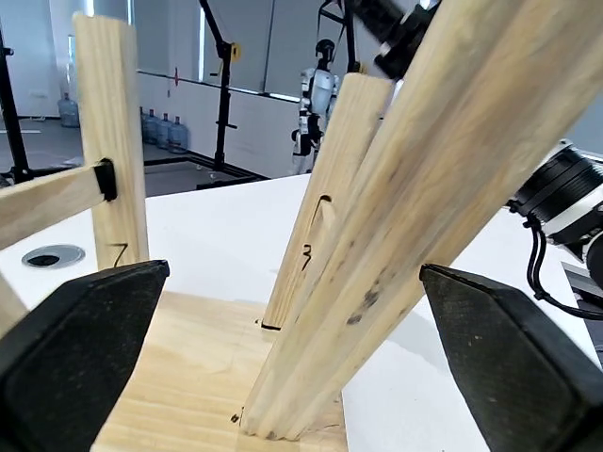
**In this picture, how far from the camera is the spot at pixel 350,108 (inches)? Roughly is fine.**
From where the picture was taken, the spot at pixel 350,108 is about 7 inches away.

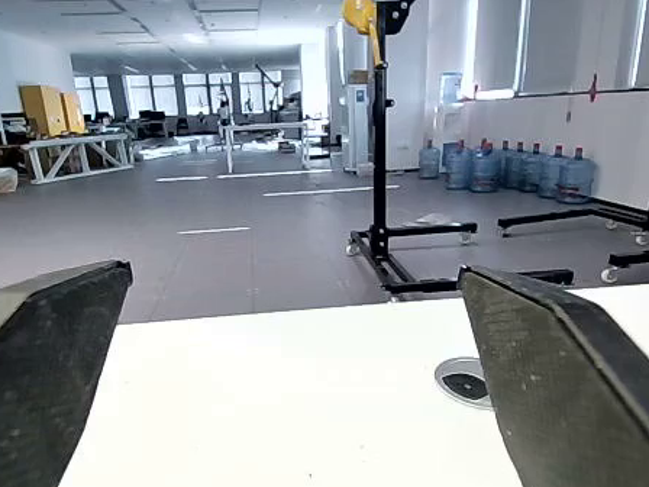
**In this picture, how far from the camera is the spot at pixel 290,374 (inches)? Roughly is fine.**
From where the picture was taken, the spot at pixel 290,374 is about 13 inches away.

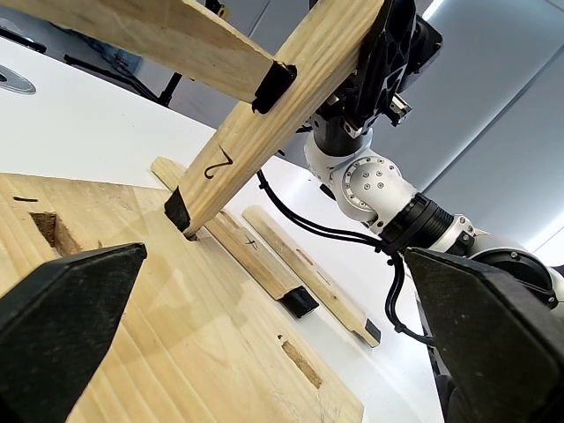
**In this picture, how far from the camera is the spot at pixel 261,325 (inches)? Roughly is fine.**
From where the picture was taken, the spot at pixel 261,325 is about 8 inches away.

